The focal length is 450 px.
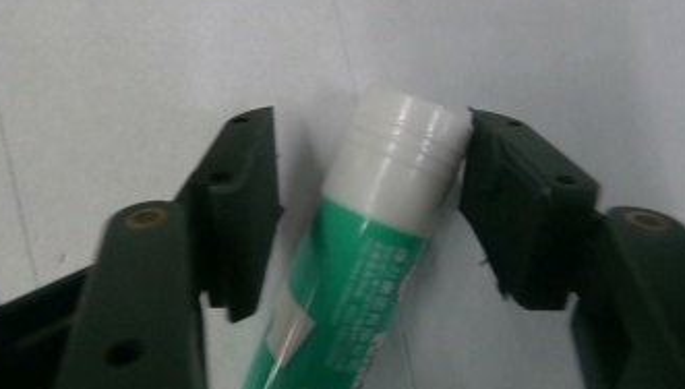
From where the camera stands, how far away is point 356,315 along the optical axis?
0.091 metres

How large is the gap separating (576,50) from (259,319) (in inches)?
4.07

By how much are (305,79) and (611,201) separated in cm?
8.2

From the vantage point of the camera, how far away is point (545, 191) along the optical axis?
0.070m

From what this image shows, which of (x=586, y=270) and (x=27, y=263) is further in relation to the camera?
(x=27, y=263)

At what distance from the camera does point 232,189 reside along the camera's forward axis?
2.78 inches

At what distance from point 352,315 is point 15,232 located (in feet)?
0.309

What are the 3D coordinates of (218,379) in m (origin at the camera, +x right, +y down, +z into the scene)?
(-0.032, 0.048, 0.117)

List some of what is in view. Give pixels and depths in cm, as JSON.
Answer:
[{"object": "glue stick", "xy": [359, 272], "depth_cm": 9.0}]

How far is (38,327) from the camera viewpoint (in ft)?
0.216

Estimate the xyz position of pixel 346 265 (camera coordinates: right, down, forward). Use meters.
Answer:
(0.001, 0.014, 0.090)

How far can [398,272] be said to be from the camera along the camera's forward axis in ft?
0.300

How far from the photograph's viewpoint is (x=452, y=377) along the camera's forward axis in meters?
0.115

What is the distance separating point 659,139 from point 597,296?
6.2 cm

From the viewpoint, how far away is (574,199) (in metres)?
0.069

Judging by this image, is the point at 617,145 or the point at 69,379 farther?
the point at 617,145

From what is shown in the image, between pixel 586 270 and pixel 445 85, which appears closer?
pixel 586 270

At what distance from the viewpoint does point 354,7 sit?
0.363 feet
